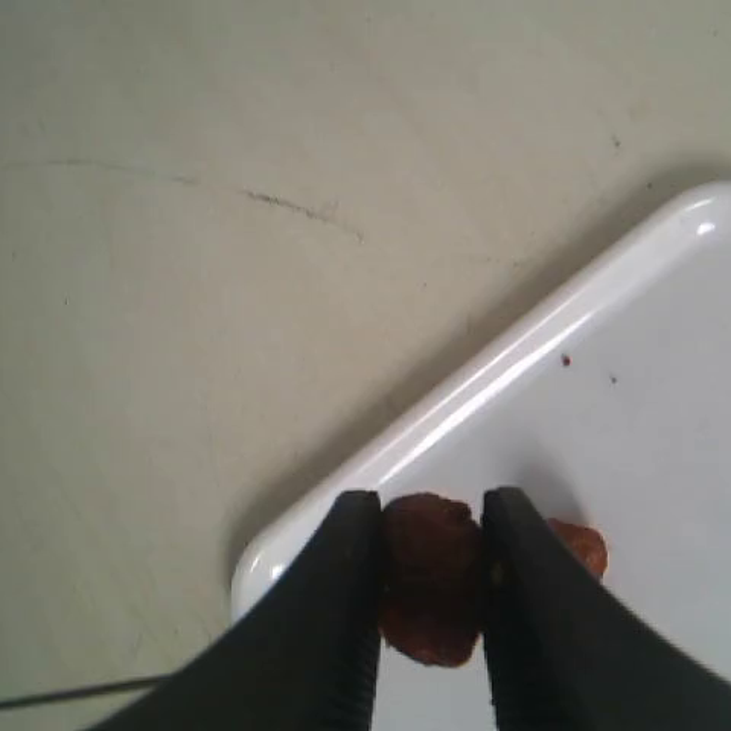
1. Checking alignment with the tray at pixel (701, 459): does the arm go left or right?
right
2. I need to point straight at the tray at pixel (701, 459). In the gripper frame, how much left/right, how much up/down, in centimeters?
It's 9.8 cm right and 6.0 cm down.
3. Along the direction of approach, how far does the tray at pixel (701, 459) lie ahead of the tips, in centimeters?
Around 13.3 cm forward.
